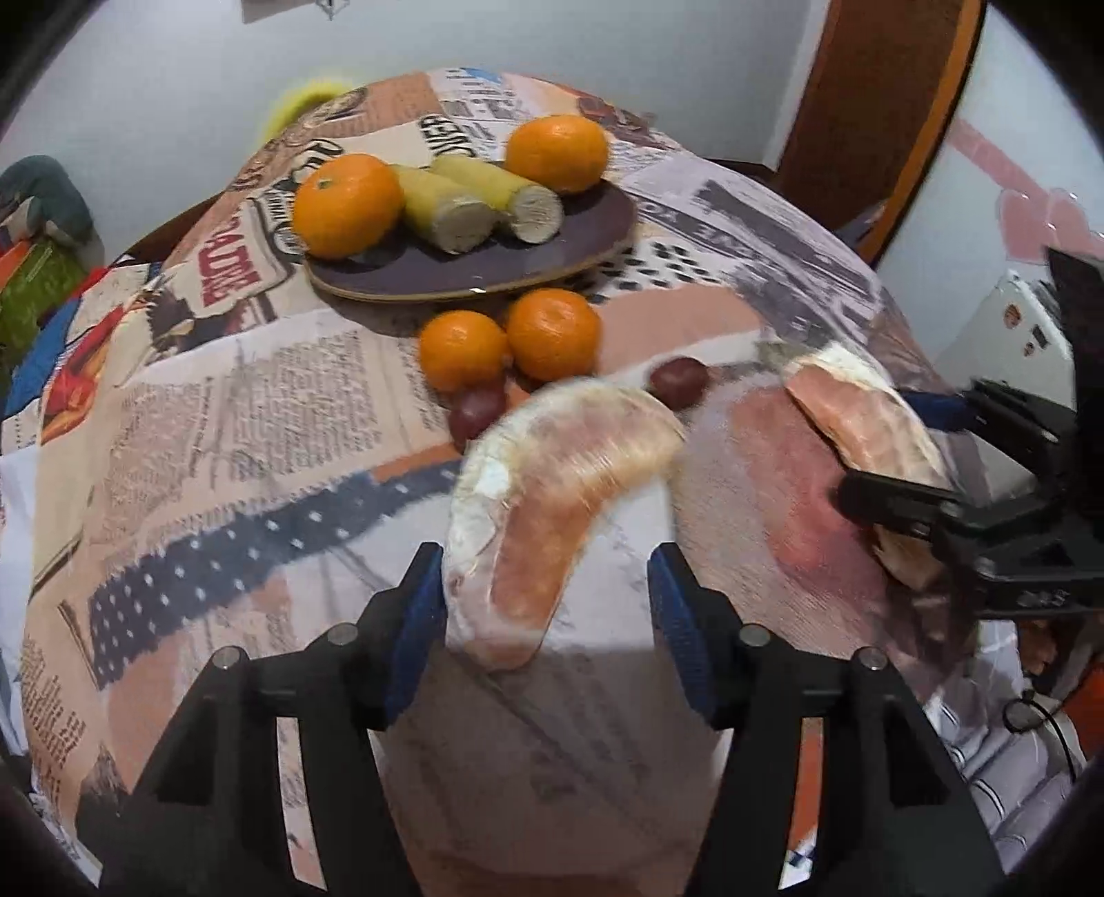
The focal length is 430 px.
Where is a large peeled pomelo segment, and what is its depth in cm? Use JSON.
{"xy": [538, 477], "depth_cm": 11.9}
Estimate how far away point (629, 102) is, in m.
1.271
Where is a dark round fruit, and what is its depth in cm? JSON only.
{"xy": [680, 381], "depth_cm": 15.3}
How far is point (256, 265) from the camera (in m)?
0.201
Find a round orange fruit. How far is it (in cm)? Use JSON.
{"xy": [350, 201], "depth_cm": 16.6}
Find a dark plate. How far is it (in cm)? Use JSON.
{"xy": [404, 269], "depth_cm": 19.9}
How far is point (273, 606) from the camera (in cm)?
10.4
